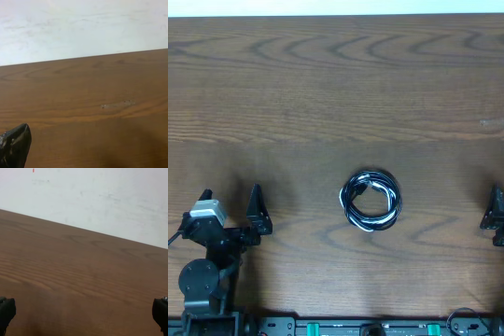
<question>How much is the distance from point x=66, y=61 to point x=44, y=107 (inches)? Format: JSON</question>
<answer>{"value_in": 10.0}</answer>
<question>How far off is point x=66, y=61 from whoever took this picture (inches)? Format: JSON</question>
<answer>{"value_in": 23.6}</answer>
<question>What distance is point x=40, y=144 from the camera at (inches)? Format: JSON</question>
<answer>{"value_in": 11.9}</answer>
